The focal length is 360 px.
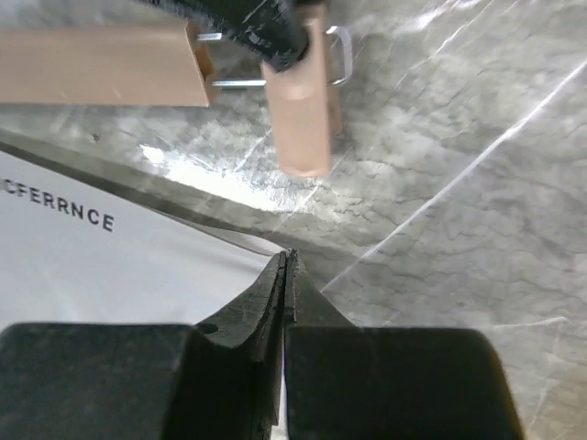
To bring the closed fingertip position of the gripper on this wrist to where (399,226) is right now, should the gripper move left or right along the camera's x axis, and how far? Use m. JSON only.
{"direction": "right", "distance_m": 0.052}

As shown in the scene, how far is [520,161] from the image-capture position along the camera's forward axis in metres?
0.154

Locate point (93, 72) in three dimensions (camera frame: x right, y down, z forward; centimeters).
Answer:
(-7.8, -5.5, 13.5)

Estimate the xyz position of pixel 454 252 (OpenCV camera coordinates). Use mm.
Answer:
(72, 16, 168)

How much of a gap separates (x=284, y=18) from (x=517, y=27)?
0.340 ft

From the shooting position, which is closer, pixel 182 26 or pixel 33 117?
pixel 182 26

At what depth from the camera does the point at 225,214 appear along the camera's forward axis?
182mm

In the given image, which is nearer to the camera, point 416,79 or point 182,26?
point 182,26

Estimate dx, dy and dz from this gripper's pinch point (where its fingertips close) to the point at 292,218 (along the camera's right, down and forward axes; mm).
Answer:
(1, -18, 27)

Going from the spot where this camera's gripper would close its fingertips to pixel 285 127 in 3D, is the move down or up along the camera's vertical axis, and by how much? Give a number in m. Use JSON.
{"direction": "up", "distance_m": 0.050}

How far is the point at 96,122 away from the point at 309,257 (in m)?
0.127

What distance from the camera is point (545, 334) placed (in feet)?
0.560

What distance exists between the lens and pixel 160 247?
187 mm

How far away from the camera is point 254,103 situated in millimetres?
166

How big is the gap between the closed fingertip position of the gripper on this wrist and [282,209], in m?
0.035

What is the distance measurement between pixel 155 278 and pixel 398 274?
129 millimetres

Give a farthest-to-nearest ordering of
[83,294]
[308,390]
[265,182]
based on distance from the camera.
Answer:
[83,294], [265,182], [308,390]

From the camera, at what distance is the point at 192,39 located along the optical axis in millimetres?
118

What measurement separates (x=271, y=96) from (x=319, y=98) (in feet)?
0.052

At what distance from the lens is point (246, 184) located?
0.176 m

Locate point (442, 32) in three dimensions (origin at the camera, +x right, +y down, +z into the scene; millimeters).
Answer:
(58, -76, 146)

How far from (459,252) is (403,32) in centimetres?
10.0

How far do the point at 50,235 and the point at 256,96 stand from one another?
13.9 centimetres

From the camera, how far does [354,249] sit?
176 mm

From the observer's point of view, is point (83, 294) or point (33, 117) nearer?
point (33, 117)

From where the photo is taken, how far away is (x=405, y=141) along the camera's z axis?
0.159 m

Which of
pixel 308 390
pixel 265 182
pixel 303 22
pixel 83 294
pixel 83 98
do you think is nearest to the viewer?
pixel 308 390
